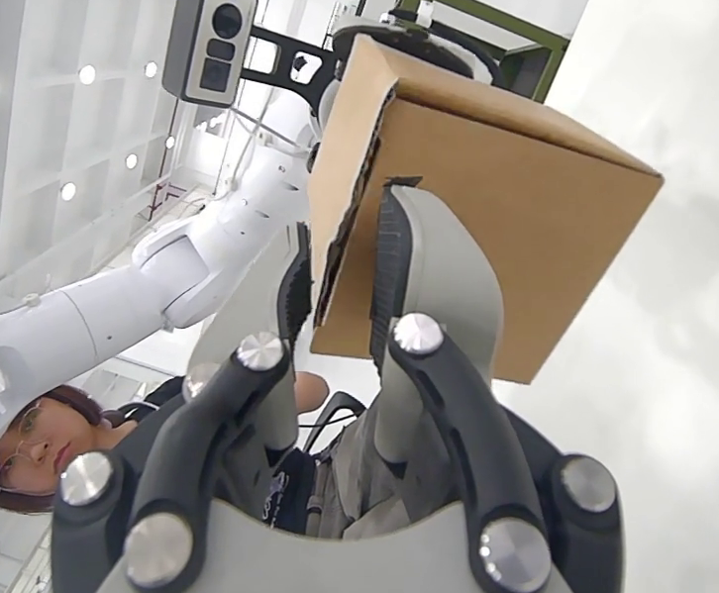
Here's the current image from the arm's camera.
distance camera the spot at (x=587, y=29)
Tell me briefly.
Roughly 46 cm from the viewpoint.
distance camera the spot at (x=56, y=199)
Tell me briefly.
Roughly 483 cm from the viewpoint.
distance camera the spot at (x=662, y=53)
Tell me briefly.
Roughly 34 cm from the viewpoint.
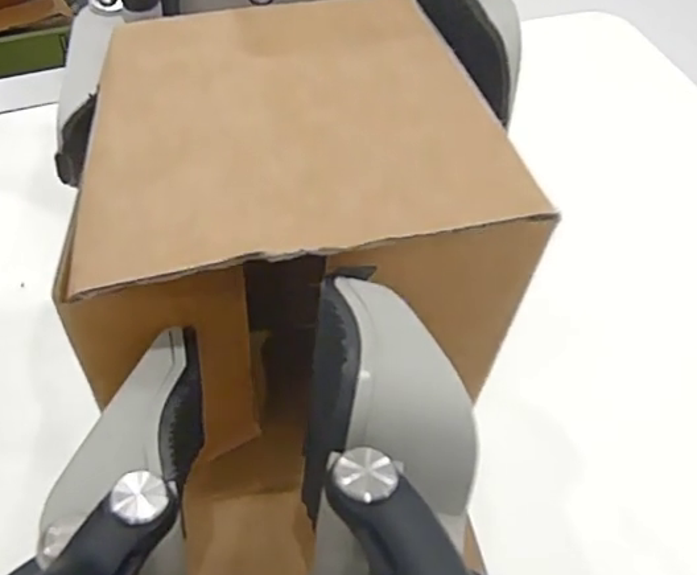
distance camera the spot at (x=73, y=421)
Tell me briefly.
Roughly 33 cm from the viewpoint.
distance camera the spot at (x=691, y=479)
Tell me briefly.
Roughly 33 cm from the viewpoint.
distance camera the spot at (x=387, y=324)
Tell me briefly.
Roughly 10 cm from the viewpoint.
